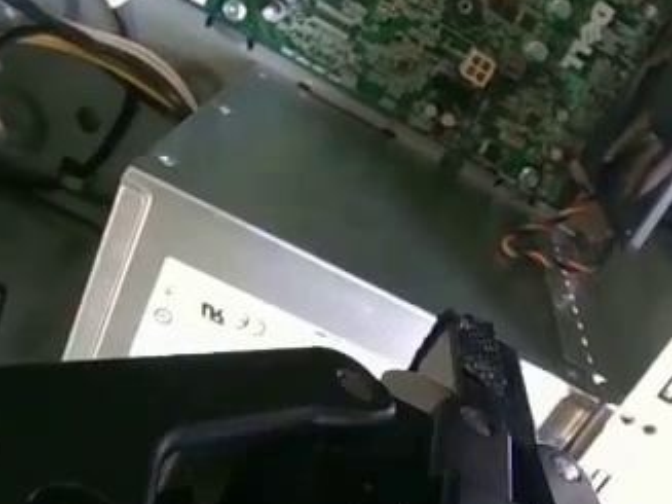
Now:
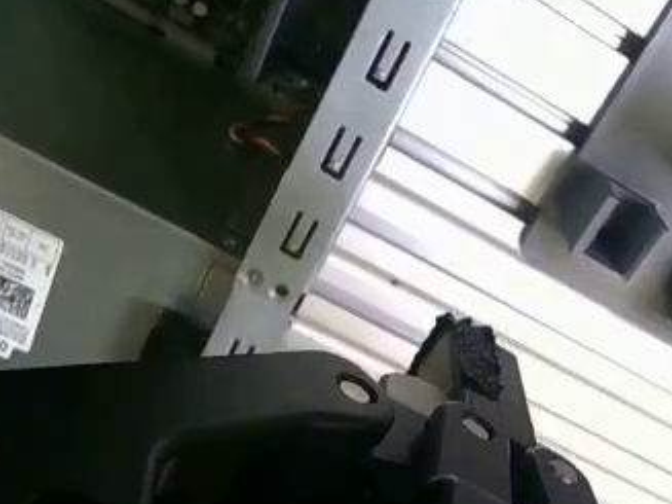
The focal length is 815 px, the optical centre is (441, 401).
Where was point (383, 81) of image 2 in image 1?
out of view
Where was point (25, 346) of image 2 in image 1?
hidden
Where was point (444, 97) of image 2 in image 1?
hidden
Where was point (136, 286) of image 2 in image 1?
hidden
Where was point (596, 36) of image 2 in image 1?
out of view
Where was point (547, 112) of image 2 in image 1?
out of view
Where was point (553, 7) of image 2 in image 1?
out of view
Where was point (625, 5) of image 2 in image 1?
out of view
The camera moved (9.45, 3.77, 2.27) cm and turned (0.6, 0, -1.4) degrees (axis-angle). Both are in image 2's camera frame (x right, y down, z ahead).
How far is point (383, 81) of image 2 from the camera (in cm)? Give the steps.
Same point in image 1: out of view, so can't triangulate
Depth ~ 17.1 cm
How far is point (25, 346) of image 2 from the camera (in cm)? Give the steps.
Same point in image 1: hidden, so can't triangulate
Depth ~ 22.4 cm
